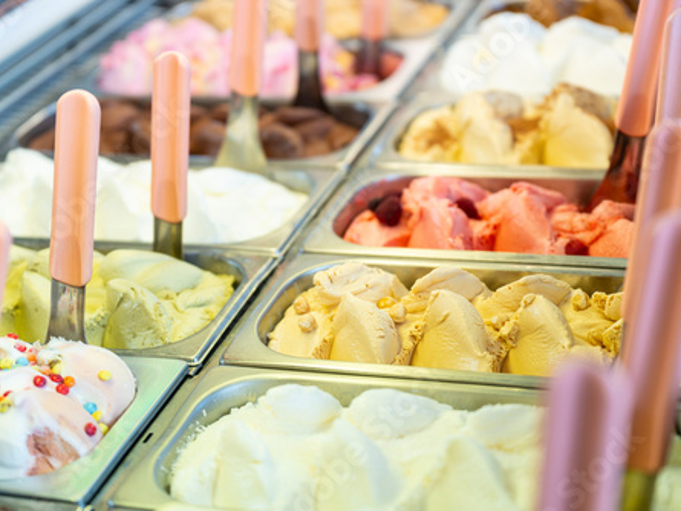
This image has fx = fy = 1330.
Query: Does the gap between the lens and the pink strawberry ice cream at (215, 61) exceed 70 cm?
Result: yes
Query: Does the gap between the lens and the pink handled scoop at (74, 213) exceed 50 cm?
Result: yes
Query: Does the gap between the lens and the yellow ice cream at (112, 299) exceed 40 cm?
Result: yes
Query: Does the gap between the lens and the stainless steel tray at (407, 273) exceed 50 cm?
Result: yes
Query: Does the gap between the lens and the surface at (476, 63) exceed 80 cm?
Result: yes
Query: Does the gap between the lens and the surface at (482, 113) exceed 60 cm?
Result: yes
